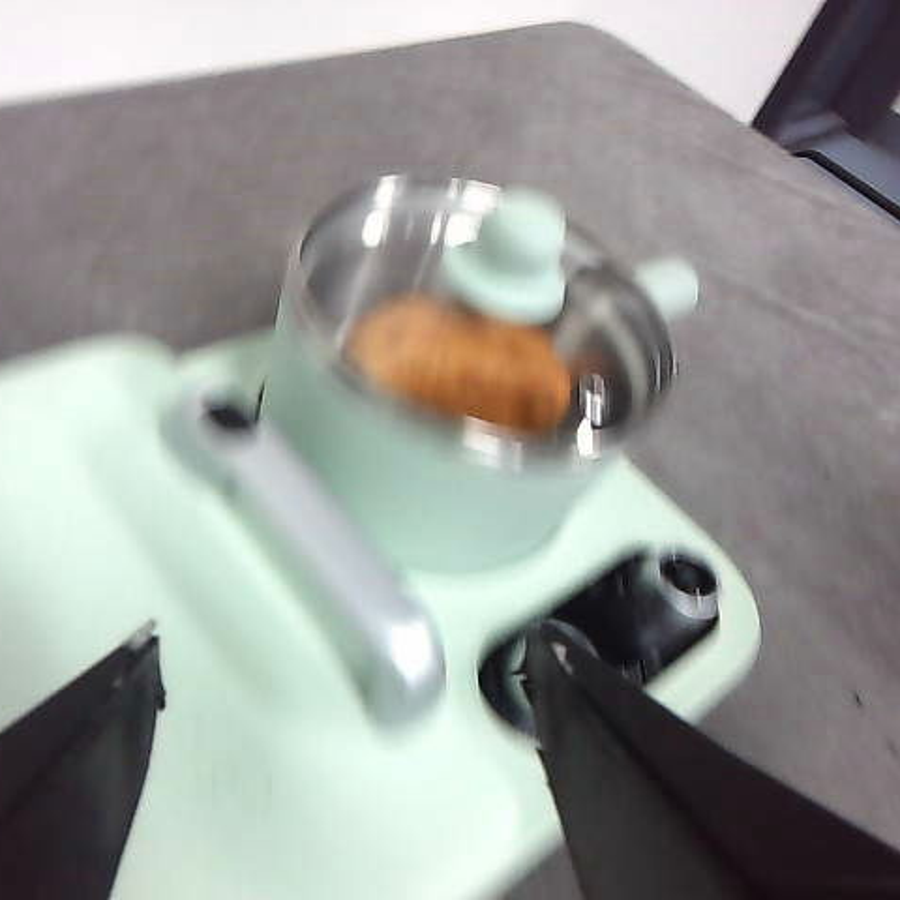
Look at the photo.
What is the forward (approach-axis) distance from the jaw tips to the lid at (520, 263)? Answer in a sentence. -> The approach-axis offset between the TCP and the lid at (520, 263) is 20.9 cm.
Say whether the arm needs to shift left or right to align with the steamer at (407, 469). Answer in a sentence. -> With respect to the fingers, the steamer at (407, 469) is located on the right.
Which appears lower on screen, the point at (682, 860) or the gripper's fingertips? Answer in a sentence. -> In the image, the point at (682, 860) appears lower than the gripper's fingertips.
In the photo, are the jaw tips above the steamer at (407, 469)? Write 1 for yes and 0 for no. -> 0.
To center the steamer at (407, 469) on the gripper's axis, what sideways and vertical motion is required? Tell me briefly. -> You'd move 2.1 cm to the right and 4.0 cm down.
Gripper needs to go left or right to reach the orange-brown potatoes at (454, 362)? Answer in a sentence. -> Horizontally, the orange-brown potatoes at (454, 362) is offset from the gripper to the right.
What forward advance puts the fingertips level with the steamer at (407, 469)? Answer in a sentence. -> The approach depth from the fingertips to the steamer at (407, 469) is about 17.3 cm.
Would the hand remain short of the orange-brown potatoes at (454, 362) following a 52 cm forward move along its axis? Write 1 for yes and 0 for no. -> 0
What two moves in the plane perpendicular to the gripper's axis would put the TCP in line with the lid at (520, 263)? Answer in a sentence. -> It's 6.2 cm to the right and 2.7 cm up in the gripper's frame.
